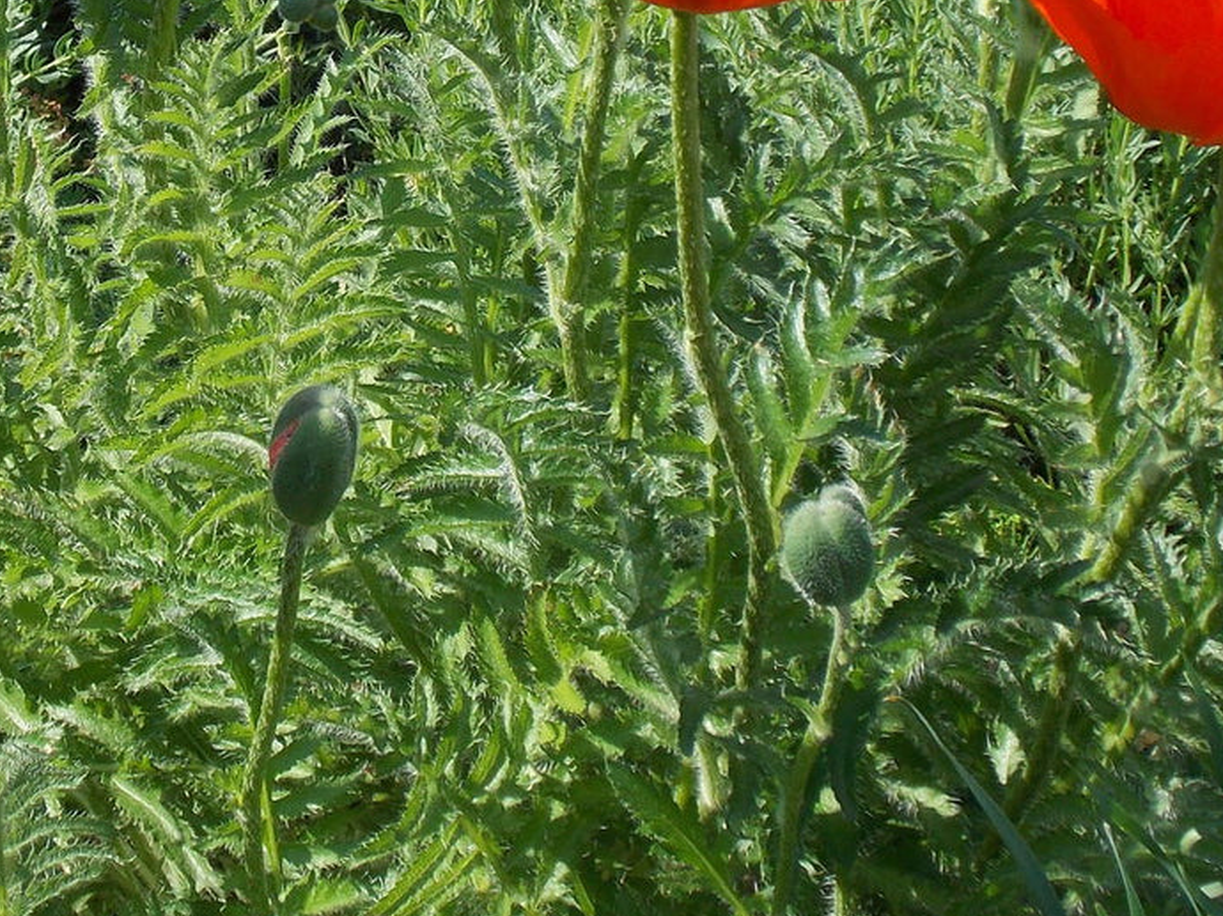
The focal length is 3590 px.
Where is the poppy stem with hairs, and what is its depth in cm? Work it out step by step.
Location: (706, 333)
Edges: (670, 15), (757, 675)
Apparent size = √((757 - 670)² + (675 - 15)²) = 666 px
True size ≈ 15.2 cm
Distance = focal length × true size / apparent size = 3590 × 15.2 / 666 = 81.9 cm
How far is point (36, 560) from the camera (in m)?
1.012
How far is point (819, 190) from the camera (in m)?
0.972
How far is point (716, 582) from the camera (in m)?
0.929
